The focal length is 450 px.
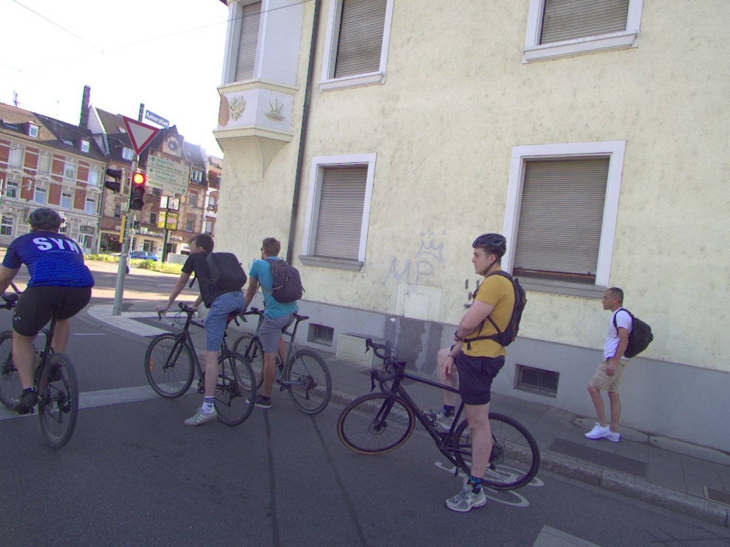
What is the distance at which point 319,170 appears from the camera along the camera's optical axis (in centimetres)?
898

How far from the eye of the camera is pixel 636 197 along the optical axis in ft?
19.0

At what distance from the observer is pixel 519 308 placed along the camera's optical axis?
318 cm

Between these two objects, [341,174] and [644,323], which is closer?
[644,323]

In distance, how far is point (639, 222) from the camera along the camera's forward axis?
575 cm

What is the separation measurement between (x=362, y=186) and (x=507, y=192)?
2831mm

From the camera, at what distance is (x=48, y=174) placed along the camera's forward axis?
52135mm

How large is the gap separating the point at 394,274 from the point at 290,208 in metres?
2.85

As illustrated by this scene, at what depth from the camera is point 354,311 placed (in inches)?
321

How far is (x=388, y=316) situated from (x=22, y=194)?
5682cm

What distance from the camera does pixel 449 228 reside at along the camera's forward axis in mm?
7258

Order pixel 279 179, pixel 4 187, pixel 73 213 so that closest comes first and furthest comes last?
pixel 279 179, pixel 4 187, pixel 73 213

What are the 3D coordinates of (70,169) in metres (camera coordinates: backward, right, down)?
(-53.81, -33.51, -11.49)

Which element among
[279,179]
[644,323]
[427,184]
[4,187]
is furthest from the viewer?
[4,187]

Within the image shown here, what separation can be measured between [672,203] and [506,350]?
3.87 meters

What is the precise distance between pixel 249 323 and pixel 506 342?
9.36ft

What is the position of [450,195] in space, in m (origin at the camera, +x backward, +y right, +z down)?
(-7.26, 1.39, -1.21)

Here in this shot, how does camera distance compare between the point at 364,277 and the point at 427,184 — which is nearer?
the point at 427,184

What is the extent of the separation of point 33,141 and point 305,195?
180 ft

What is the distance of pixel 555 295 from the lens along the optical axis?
6256 millimetres

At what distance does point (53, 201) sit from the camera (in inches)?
2069

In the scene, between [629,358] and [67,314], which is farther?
[629,358]

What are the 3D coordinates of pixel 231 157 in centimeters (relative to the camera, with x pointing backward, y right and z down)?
(-1018, -292, -246)
